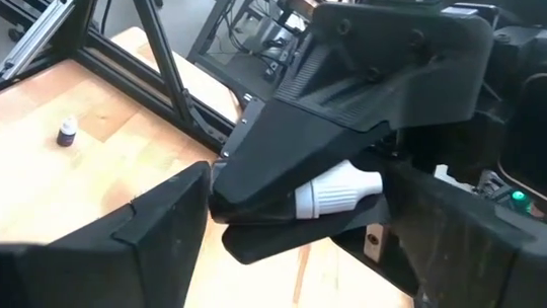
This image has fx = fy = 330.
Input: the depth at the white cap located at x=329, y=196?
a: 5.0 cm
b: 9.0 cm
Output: b: 9.0 cm
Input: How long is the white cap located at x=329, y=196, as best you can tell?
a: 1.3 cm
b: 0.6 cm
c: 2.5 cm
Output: c: 2.5 cm
